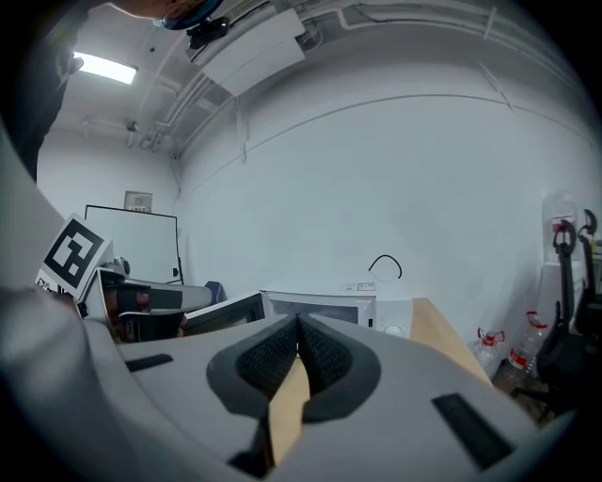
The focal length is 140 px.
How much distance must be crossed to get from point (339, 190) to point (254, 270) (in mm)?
893

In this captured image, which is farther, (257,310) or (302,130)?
(302,130)

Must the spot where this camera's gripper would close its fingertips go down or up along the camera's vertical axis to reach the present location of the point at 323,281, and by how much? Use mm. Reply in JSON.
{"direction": "down", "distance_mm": 79}

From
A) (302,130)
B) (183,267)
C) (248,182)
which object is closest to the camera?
(302,130)

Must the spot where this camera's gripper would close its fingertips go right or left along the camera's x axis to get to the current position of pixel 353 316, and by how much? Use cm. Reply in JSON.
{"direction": "right", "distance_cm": 14.3}

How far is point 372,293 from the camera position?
0.299 meters

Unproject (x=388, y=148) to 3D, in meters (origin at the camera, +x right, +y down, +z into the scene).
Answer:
(0.543, -0.572, 0.701)

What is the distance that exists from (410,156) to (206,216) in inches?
75.85

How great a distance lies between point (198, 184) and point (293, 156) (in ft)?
4.610

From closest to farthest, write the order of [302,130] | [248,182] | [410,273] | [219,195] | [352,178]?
[410,273], [352,178], [302,130], [248,182], [219,195]

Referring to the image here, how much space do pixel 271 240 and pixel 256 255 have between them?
198 millimetres

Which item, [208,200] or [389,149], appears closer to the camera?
[389,149]

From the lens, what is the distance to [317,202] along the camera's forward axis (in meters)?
0.903

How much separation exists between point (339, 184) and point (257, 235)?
72.6 cm

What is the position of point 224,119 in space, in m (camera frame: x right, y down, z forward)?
(-0.998, -1.593, 1.381)

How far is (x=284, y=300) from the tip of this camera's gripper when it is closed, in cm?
30.9

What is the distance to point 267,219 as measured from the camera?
1.073 meters

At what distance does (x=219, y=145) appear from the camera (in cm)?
137.8

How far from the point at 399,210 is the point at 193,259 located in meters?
2.224

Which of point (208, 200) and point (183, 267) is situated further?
point (183, 267)

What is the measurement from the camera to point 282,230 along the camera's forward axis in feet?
3.338

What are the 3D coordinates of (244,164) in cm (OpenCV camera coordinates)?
(-53.2, -72.1, 118.8)

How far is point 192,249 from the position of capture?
63.71 inches

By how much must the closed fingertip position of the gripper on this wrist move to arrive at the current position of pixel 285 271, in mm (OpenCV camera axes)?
(-104, 169, 907)

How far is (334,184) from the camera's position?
2.803ft

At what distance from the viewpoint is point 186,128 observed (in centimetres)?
143.7

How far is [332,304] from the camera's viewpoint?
1.076 ft
